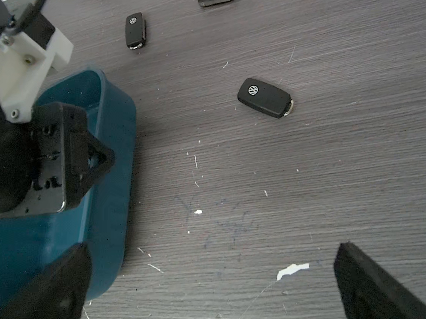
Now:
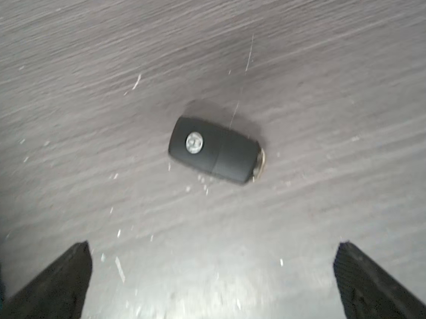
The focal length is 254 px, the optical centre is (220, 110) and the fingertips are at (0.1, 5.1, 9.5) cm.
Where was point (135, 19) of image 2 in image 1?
[230, 35]
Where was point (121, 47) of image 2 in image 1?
[221, 48]
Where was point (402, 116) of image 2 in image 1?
[386, 93]
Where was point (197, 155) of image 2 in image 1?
[254, 97]
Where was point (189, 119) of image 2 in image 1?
[252, 79]
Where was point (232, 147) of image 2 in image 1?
[275, 94]
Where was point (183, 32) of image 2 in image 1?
[256, 43]
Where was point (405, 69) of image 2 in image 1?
[389, 67]
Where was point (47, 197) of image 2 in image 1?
[163, 118]
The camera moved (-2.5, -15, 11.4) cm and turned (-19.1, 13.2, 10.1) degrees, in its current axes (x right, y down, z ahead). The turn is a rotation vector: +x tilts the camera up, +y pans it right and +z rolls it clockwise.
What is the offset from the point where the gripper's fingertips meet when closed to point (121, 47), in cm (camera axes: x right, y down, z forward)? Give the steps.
Match in image 1: (221, 48)
Lens distortion: small
Without the rotation = (221, 48) rotated by (19.1, -13.2, -10.1) degrees = (135, -51)
Shift in y = -51 - 47 = -98 px
Pixels from centre = -51 - 110 = -161 px
Depth = (focal length · move down - pixels from centre · move ahead) / shift = (254 · (-15) - (-161) · 11.4) / (-98) = (-3810 - (-1835.4)) / (-98) = -1974.6 / (-98) = 20.1 cm
Right of the camera ≈ -7.8 cm
Down from the camera ≈ -4.6 cm
From the fingertips = (right, down, depth) - fingertips = (-7.8, -4.6, 20.1) - (0.1, 5.1, 9.5) = (-7.9, -9.7, 10.6) cm
Would closing now pinch that exact spot? no
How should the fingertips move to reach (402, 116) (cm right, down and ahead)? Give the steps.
Match in image 1: (386, 93)
Lens distortion: small
Without the rotation = (386, 93) rotated by (19.1, -13.2, -10.1) degrees = (311, -14)
Shift in y = -14 - 116 = -130 px
Pixels from centre = -14 - 110 = -124 px
Depth = (focal length · move down - pixels from centre · move ahead) / shift = (254 · (-15) - (-124) · 11.4) / (-130) = (-3810 - (-1413.6)) / (-130) = -2396.4 / (-130) = 18.4 cm
Right of the camera ≈ 13.3 cm
Down from the camera ≈ 0.5 cm
From the fingertips = (right, down, depth) - fingertips = (13.3, 0.5, 18.4) - (0.1, 5.1, 9.5) = (13.2, -4.6, 8.9) cm
Would closing now pinch that exact spot? no
